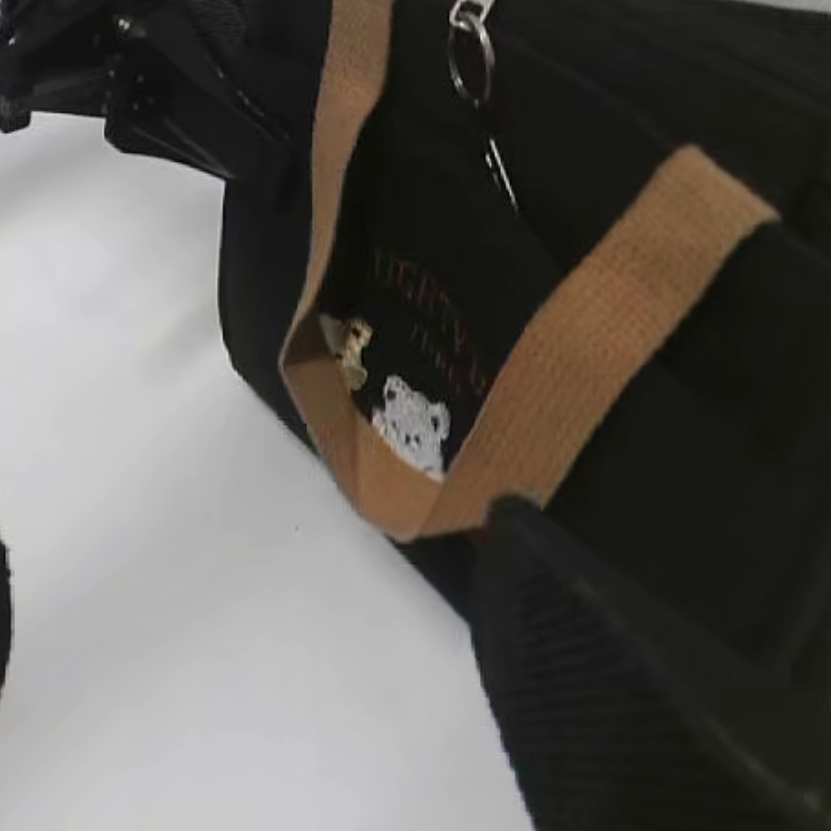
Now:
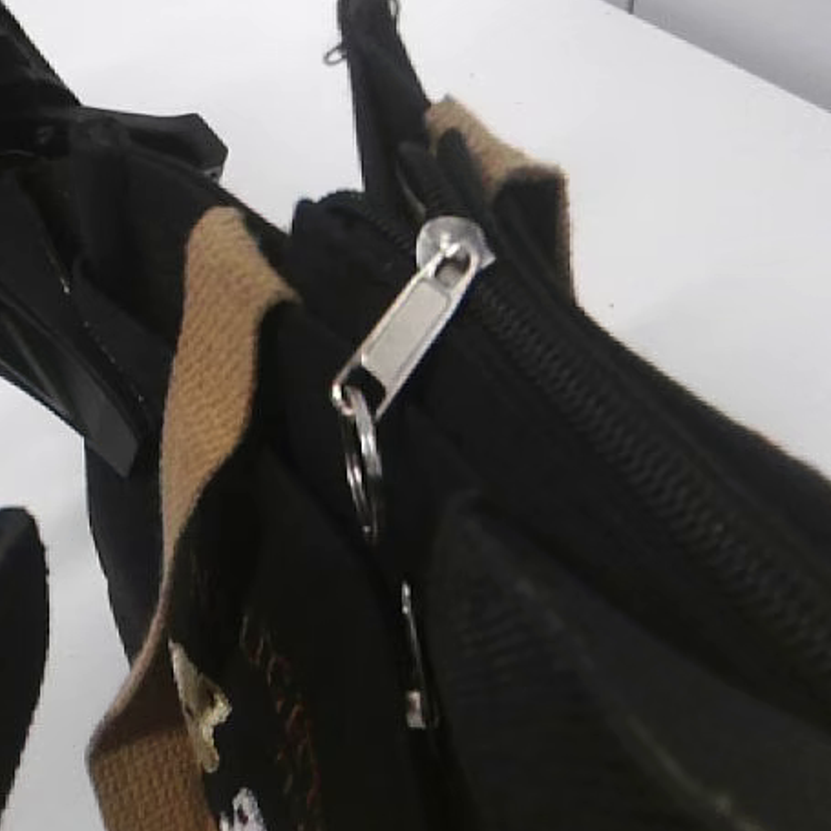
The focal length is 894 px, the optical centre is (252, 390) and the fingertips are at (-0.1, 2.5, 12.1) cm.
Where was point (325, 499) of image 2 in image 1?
[438, 117]
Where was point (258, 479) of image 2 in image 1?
[386, 138]
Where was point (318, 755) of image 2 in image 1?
[459, 310]
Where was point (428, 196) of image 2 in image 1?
out of view
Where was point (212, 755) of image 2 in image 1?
[360, 373]
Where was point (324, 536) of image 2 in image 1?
[439, 151]
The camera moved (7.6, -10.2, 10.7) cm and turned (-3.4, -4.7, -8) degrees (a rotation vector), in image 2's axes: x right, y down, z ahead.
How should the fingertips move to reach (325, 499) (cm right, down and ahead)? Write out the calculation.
Same point in image 1: (438, 117)
Lens distortion: small
Corrected for the turn = (438, 117) rotated by (3.4, 4.7, 8) degrees = (562, 86)
Disparity in y = 86 − 499 = -413 px
Pixels from centre = 86 − 390 = -304 px
Depth = (focal length × move down − pixels from centre × move ahead) ÷ disparity = (894 × (-10.2) − (-304) × 10.7) ÷ (-413) = (-9118.8 − (-3252.8)) ÷ (-413) = -5866 ÷ (-413) = 14.2 cm
Right of the camera = (x − centre x) × depth ÷ focal length = (325 − 252) × 14.2 ÷ 894 = 1.2 cm
Down from the camera = (y − centre y) × depth ÷ focal length = (499 − 390) × 14.2 ÷ 894 = 1.7 cm
From the fingertips = (right, down, depth) − fingertips = (1.2, 1.7, 14.2) − (-0.1, 2.5, 12.1) = (1.3, -0.8, 2.1) cm
Would closing now pinch that exact spot? no
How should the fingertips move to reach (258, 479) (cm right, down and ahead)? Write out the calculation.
Same point in image 1: (386, 138)
Lens distortion: small
Corrected for the turn = (386, 138) rotated by (3.4, 4.7, 8) degrees = (504, 102)
Disparity in y = 102 − 479 = -377 px
Pixels from centre = 102 − 390 = -288 px
Depth = (focal length × move down − pixels from centre × move ahead) ÷ disparity = (894 × (-10.2) − (-288) × 10.7) ÷ (-377) = (-9118.8 − (-3081.6)) ÷ (-377) = -6037.2 ÷ (-377) = 16.0 cm
Right of the camera = (x − centre x) × depth ÷ focal length = (258 − 252) × 16.0 ÷ 894 = 0.1 cm
Down from the camera = (y − centre y) × depth ÷ focal length = (479 − 390) × 16.0 ÷ 894 = 1.6 cm
From the fingertips = (right, down, depth) − fingertips = (0.1, 1.6, 16.0) − (-0.1, 2.5, 12.1) = (0.2, -0.9, 3.9) cm
Would closing now pinch that exact spot? no
